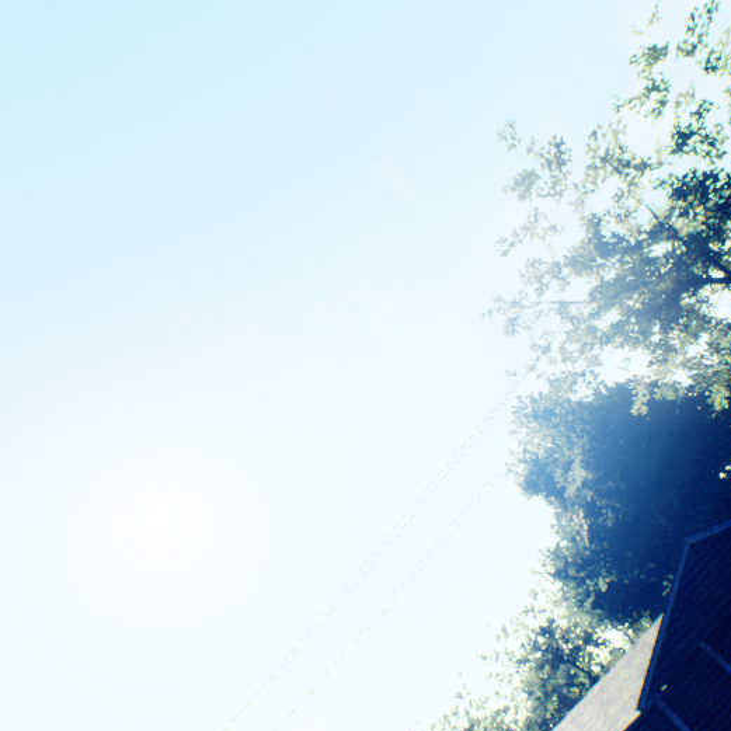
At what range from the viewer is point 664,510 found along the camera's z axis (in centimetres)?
3691

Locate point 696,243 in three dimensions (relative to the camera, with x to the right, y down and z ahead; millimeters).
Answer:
(12555, -4508, 16595)

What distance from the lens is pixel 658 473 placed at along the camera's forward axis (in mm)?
38892

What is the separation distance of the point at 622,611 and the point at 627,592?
1712mm

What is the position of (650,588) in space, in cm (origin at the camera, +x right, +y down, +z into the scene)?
(2484, 1933, 3648)

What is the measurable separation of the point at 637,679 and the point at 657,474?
24623mm

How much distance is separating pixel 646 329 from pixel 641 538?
21.7 meters

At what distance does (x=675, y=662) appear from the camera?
576 inches

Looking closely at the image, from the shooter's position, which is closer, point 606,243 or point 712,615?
point 712,615

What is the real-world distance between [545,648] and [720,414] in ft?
120

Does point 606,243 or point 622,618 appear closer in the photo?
point 606,243

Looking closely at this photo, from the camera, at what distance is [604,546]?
122 feet

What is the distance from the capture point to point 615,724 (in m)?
18.1

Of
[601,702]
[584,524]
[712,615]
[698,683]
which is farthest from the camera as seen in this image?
[584,524]

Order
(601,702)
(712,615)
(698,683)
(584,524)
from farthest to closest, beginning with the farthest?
(584,524) → (601,702) → (698,683) → (712,615)

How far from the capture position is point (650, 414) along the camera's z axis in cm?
4134

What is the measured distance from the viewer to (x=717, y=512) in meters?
34.8

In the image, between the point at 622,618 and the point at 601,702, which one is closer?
the point at 601,702

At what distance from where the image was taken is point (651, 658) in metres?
14.6

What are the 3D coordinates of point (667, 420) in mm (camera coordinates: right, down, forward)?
(27220, 5012, 38615)

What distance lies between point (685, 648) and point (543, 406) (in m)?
27.6

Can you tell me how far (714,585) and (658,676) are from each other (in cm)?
378

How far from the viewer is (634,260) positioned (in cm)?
1819
